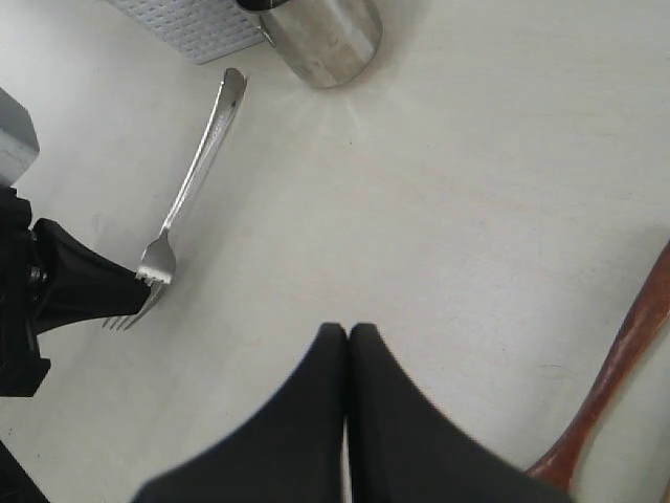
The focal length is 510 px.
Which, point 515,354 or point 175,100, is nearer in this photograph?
point 515,354

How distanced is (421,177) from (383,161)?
2.8 cm

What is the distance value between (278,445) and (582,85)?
264 mm

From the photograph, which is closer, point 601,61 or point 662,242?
point 662,242

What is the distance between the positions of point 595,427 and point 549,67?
181mm

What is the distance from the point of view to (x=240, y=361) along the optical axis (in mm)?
312

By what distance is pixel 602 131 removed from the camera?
257 mm

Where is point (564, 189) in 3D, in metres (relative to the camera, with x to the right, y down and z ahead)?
(0.114, -0.020, 0.256)

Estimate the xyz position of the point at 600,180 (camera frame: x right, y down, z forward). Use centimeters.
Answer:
(12.8, -2.4, 24.9)

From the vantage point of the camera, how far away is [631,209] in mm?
239

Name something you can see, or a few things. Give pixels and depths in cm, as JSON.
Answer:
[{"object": "fork", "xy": [219, 121], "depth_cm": 39.0}]

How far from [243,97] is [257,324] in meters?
0.173

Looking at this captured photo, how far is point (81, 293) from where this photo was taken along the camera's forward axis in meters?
0.274

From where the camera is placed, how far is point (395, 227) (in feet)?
0.959

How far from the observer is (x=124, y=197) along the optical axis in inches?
16.24

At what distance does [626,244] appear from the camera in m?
0.236

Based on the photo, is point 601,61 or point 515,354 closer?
point 515,354

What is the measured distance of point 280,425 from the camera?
7.3cm
